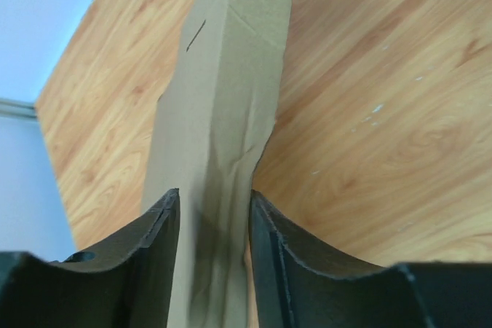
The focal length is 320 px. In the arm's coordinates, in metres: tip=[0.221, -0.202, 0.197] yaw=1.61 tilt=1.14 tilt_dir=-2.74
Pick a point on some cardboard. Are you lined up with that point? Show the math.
Cardboard: at (218, 100)
Spot straight below the gripper: (213, 195)
Gap right in the picture: about 0.008 m
Gap up in the picture: about 0.044 m
Picture right, in the arm's axes = (cos(yaw), sin(yaw)) = (cos(1.61), sin(1.61)) = (-0.039, 0.999)
Picture up, in the arm's axes = (-sin(yaw), cos(yaw)) = (-0.999, -0.039)
Move = gap right * picture right + gap up * picture up = 0.008 * (-0.039, 0.999) + 0.044 * (-0.999, -0.039) = (-0.044, 0.006) m
New position = tip + move = (0.221, -0.202) + (-0.044, 0.006) = (0.177, -0.196) m
Distance to move = sqrt((-0.044)^2 + 0.006^2) = 0.044 m
Lined up (within 0.02 m)? 0.044 >= 0.02, so no
